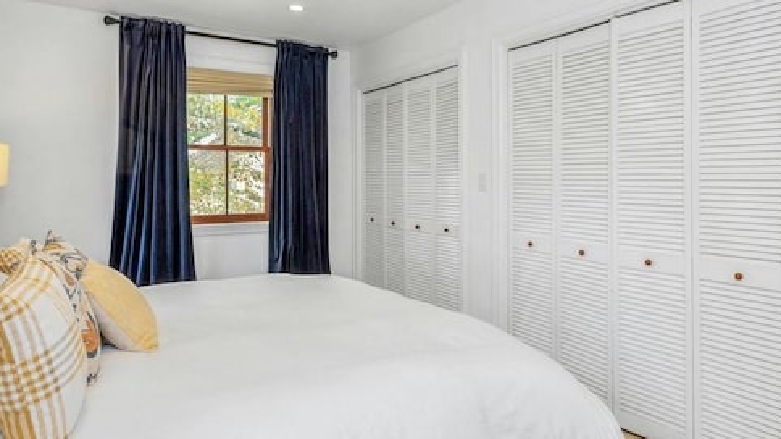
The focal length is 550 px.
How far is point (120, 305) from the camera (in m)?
1.787
